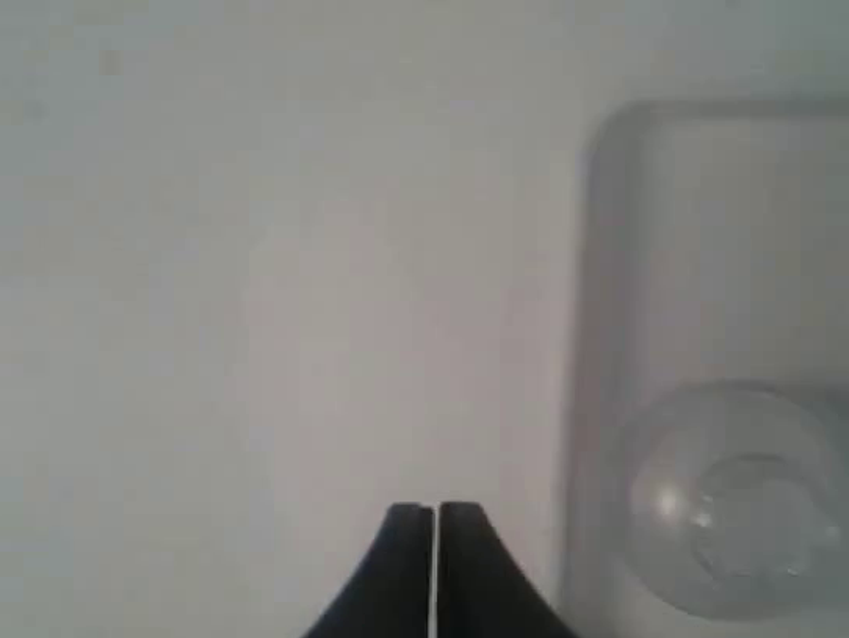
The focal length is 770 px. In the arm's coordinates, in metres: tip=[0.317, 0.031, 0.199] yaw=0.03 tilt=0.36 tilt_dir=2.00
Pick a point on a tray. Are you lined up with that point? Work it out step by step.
Tray: pixel (754, 204)
Where the gripper would land: (495, 401)
Offset right in the picture ≈ 0.102 m
Offset up in the picture ≈ 0.081 m
Picture right, in the arm's axes = (cos(yaw), sin(yaw)) = (cos(0.03), sin(0.03)) = (1.000, 0.030)
Picture up, in the arm's axes = (-sin(yaw), cos(yaw)) = (-0.030, 1.000)
Move = offset right × picture right + offset up × picture up = 0.102 × (1.000, 0.030) + 0.081 × (-0.030, 1.000) = (0.100, 0.084) m
New position = tip + move = (0.317, 0.031) + (0.100, 0.084) = (0.417, 0.115) m
Distance to move = √(0.100² + 0.084²) = 0.131 m
Lined up (within 0.02 m)? 0.131 ≥ 0.02, so no
